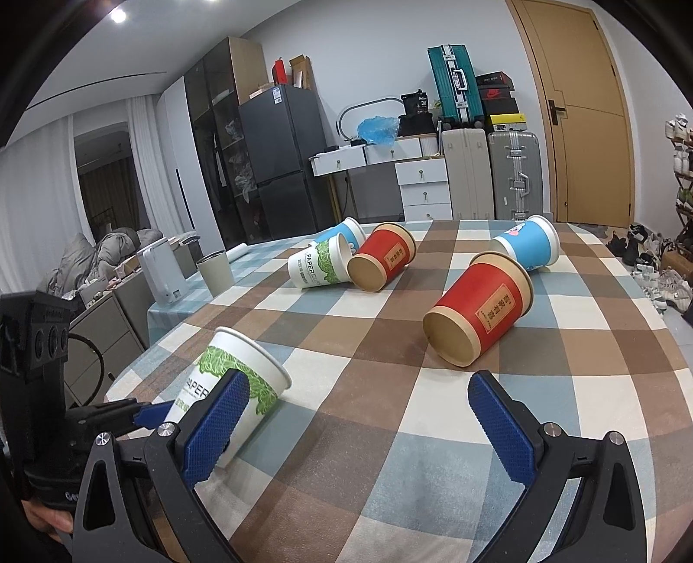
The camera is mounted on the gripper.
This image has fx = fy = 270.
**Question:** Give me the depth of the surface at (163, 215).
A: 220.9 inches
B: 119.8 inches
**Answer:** B

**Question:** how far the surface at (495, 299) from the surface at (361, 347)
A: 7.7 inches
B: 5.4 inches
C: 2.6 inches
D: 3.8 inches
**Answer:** B

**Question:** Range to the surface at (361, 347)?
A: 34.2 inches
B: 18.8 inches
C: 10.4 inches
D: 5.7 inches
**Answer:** C

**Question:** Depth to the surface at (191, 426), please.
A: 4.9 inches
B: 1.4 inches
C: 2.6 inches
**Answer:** C

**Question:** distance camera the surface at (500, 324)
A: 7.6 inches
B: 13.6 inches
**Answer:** A

